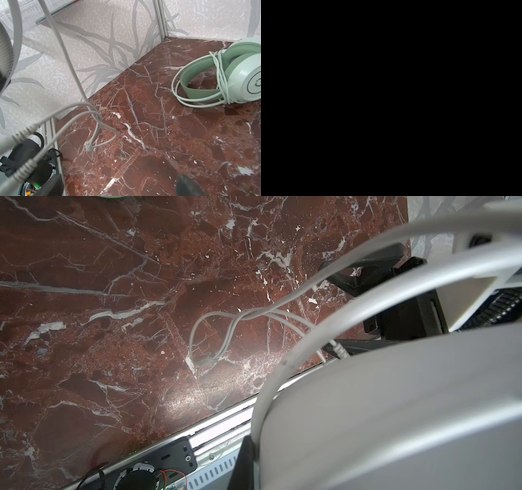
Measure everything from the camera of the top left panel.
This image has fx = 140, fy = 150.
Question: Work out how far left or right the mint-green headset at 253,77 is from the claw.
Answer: Right by 28.1 centimeters

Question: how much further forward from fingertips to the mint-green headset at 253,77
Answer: About 20.7 centimeters

